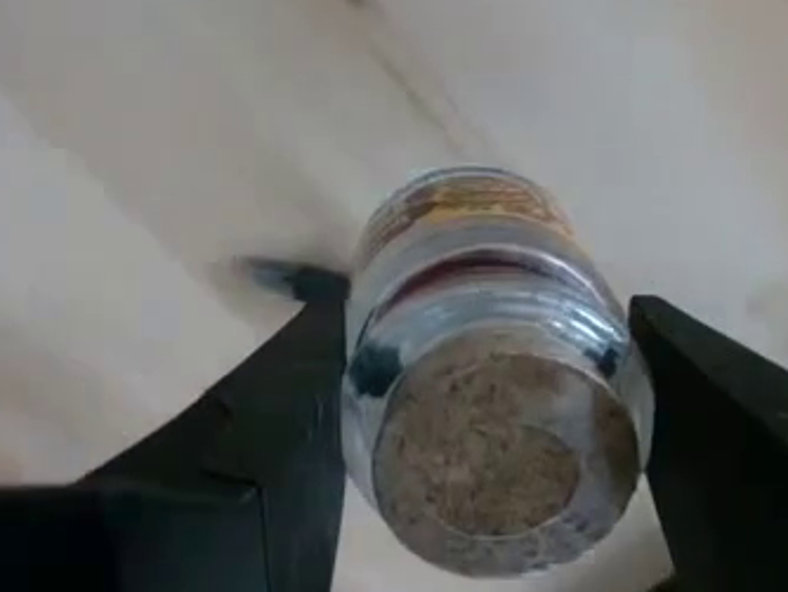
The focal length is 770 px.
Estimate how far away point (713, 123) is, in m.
0.208
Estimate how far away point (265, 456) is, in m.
0.063
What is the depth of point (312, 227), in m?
0.206
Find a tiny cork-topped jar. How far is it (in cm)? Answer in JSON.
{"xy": [496, 385], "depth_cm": 7.4}
